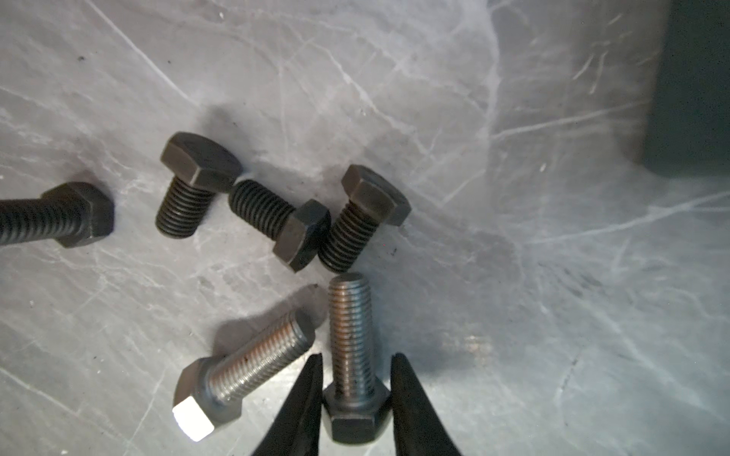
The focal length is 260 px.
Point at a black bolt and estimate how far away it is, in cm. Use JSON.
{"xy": [55, 215], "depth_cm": 9.0}
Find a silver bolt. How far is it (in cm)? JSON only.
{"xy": [351, 315], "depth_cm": 8.8}
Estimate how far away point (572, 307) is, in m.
0.096
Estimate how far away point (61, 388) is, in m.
0.118
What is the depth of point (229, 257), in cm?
10.4
